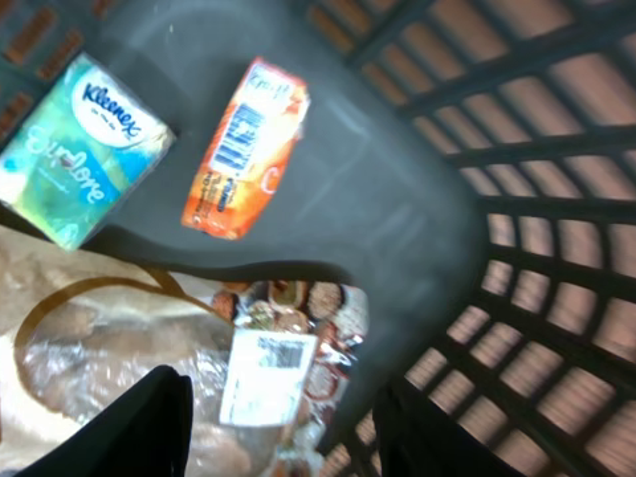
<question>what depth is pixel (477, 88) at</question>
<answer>Approx. 0.158 metres.</answer>
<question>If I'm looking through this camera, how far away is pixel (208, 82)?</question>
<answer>Approx. 0.214 metres.</answer>
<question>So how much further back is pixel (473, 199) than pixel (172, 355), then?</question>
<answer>Approx. 0.035 metres.</answer>
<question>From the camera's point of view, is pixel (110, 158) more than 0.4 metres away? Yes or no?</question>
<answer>No.</answer>
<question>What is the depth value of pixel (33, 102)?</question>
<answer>Approx. 0.182 metres.</answer>
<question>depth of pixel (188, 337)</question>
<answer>Approx. 0.199 metres.</answer>
